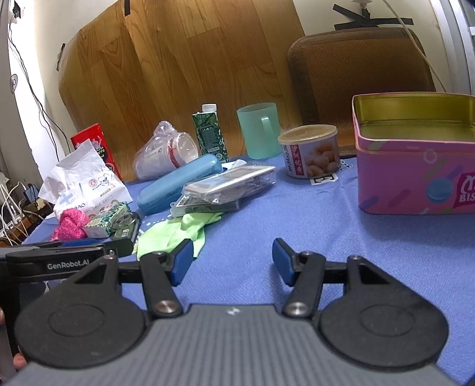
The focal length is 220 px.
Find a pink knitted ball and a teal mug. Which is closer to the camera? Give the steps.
Pink knitted ball: at (73, 219), depth ≈ 29.2 cm
Teal mug: at (258, 119), depth ≈ 38.8 cm
Compare the depths: 29.2 < 38.8
Closer to the camera: pink knitted ball
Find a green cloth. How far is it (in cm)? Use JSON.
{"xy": [188, 228], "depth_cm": 23.7}
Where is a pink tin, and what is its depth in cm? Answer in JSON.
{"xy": [394, 146], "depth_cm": 13.5}
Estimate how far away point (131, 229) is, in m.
0.274
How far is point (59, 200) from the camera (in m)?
0.333
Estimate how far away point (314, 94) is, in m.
0.417
